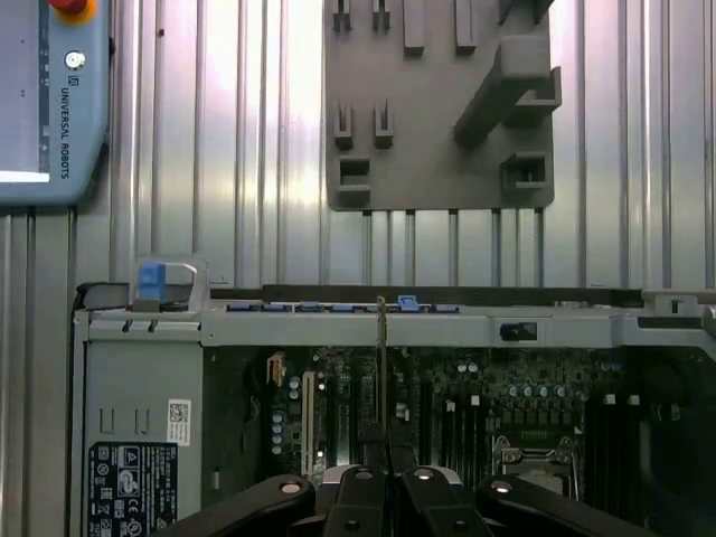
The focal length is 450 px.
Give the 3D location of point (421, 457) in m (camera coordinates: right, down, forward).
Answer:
(0.057, 0.159, 0.385)

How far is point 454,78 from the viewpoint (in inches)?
15.94

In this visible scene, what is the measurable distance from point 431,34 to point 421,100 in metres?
0.062

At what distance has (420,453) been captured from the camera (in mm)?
386

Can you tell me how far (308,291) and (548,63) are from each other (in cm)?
25.0

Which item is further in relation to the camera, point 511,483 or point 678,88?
point 678,88

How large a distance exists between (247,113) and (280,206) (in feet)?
0.307

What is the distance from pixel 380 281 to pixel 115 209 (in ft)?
0.850

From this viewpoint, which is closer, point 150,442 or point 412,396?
point 150,442

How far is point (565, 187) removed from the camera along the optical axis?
1.340 ft

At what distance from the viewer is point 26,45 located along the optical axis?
1.274ft

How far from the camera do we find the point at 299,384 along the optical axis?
385mm

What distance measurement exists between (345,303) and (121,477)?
0.210m

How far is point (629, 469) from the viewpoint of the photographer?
0.381m

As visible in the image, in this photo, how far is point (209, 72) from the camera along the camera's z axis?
417 millimetres

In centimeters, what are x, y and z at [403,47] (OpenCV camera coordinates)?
(4.3, -21.0, 40.6)

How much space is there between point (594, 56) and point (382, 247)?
0.269 meters

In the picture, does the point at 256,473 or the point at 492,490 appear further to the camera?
the point at 256,473

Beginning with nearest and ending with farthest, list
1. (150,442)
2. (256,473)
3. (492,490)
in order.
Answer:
(492,490) → (150,442) → (256,473)

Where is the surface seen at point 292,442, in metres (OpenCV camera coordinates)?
(-0.056, 0.146, 0.387)

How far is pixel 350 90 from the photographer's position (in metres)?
0.407

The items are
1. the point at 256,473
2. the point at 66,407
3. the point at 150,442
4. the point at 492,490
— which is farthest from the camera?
the point at 66,407

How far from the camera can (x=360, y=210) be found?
40.9 centimetres
